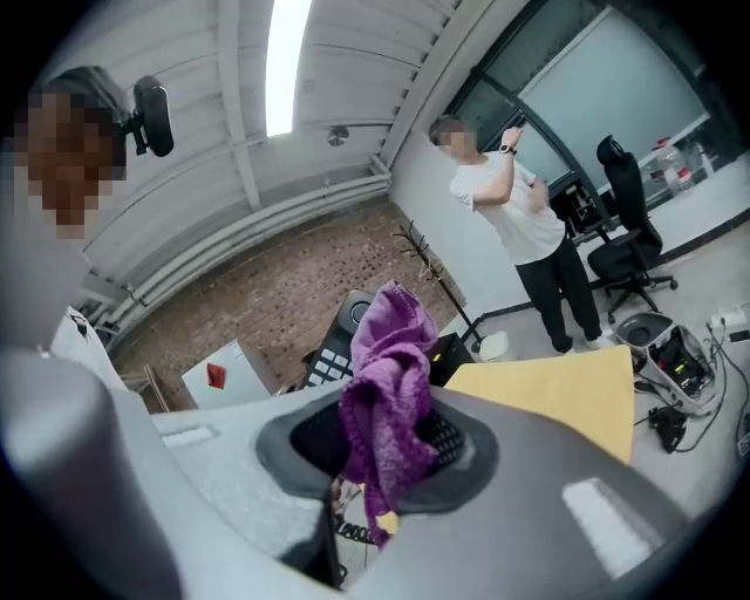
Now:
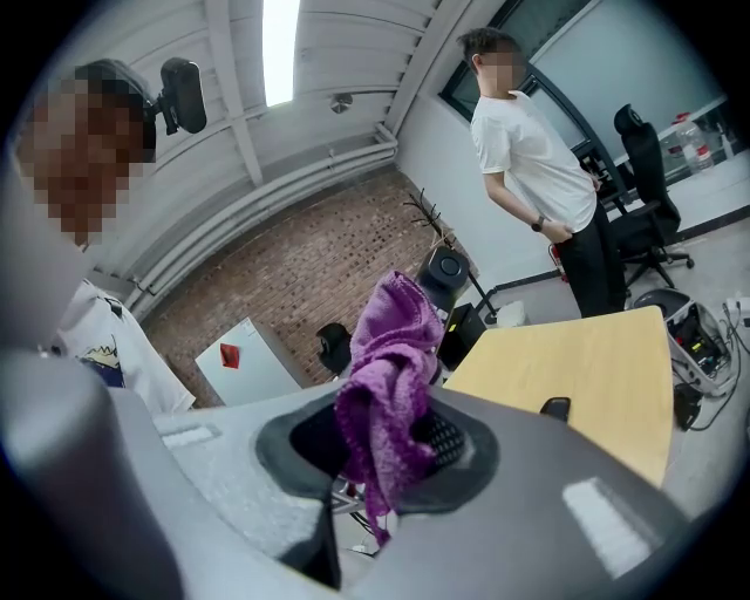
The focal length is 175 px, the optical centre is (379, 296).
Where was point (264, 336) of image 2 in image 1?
[250, 359]
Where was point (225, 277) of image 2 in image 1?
[217, 295]
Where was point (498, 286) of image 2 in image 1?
[485, 314]
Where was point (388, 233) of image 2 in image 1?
[378, 262]
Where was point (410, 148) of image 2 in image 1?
[403, 180]
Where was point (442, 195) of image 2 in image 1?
[431, 226]
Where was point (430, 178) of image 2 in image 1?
[421, 210]
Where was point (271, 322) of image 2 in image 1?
[258, 345]
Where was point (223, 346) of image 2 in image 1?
[209, 366]
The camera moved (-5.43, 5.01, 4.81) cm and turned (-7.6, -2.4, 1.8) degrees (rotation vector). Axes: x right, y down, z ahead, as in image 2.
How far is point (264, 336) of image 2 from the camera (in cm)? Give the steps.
Match in image 1: (250, 359)
Lens distortion: too large to triangulate
Depth: about 111.7 cm
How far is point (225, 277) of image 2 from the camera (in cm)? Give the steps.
Match in image 1: (217, 295)
Lens distortion: too large to triangulate
Depth: about 152.0 cm
